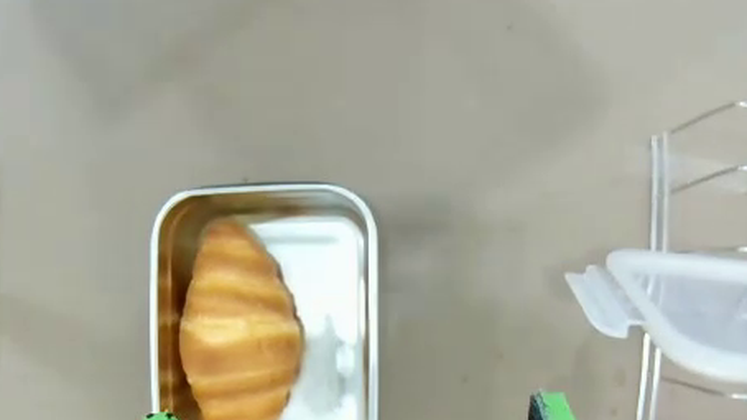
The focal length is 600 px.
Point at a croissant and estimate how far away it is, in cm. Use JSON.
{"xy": [241, 328], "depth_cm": 32.8}
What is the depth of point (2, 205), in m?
0.399
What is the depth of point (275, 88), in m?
0.373
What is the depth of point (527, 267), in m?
0.353
